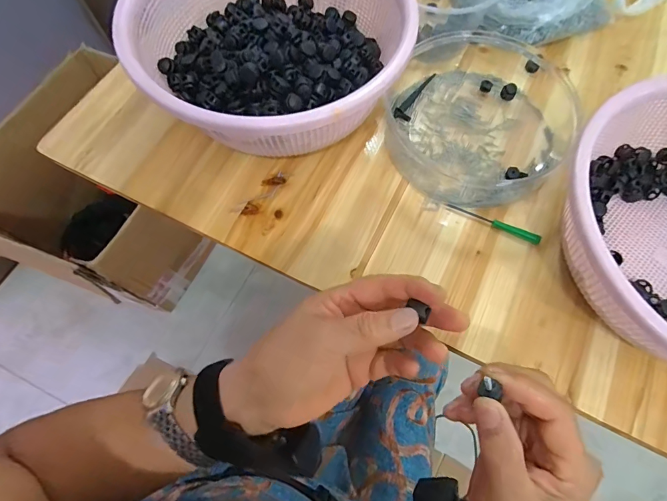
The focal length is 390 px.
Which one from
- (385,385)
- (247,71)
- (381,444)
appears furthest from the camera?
(385,385)

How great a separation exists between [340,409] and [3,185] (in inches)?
39.24

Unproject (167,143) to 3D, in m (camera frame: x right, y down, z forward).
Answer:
(-0.180, -0.118, 0.447)

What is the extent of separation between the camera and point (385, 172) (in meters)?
0.419

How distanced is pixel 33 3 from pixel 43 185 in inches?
16.88

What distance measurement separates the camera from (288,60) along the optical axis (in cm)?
38.7

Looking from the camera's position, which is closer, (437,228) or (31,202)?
(437,228)

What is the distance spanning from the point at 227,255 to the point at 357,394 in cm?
72.9

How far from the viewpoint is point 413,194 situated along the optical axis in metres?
0.406

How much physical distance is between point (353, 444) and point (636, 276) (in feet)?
1.433

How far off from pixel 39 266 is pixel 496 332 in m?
1.226

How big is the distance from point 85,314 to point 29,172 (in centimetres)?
40.0

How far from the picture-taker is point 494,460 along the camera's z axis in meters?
0.205

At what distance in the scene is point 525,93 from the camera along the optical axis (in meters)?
0.449

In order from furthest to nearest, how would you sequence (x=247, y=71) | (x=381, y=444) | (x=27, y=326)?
(x=27, y=326)
(x=381, y=444)
(x=247, y=71)

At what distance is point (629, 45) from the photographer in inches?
18.62

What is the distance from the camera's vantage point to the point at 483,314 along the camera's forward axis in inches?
13.90

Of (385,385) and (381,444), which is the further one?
(385,385)

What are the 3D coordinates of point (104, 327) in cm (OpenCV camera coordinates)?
(-64.3, 21.9, 116.7)

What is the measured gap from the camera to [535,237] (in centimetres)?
37.1

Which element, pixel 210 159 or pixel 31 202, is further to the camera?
pixel 31 202

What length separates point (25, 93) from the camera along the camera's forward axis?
3.284 ft

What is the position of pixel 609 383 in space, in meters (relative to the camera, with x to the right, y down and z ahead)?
(0.248, 0.119, 0.324)
